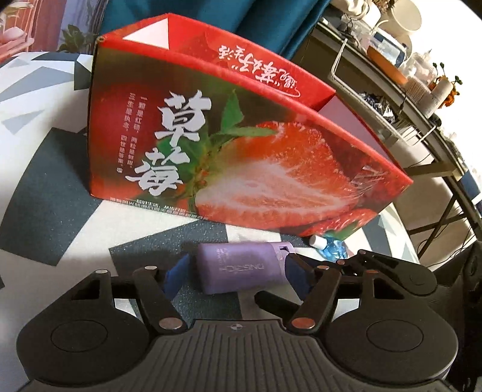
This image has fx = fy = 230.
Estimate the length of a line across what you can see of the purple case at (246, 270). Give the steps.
Real size ≈ 3.8 cm
Edge pixels: (245, 241), (247, 289)
Apparent size = √((247 - 245)² + (289 - 241)²) = 48 px
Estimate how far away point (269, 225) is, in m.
0.220
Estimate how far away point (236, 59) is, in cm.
28.0
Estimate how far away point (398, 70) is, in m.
0.378
